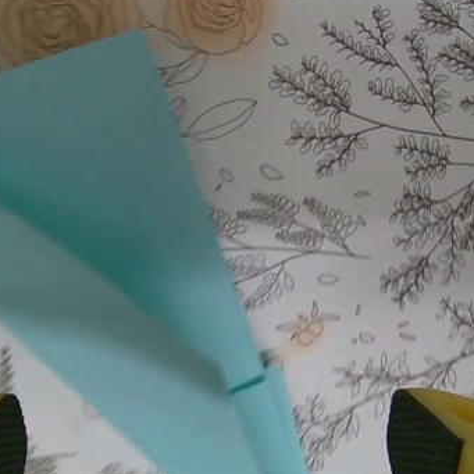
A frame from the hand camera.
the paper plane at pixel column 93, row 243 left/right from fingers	0.028 metres to the left
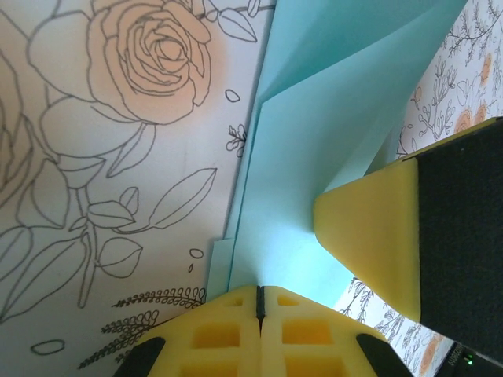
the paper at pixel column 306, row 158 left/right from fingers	0.015 metres to the right
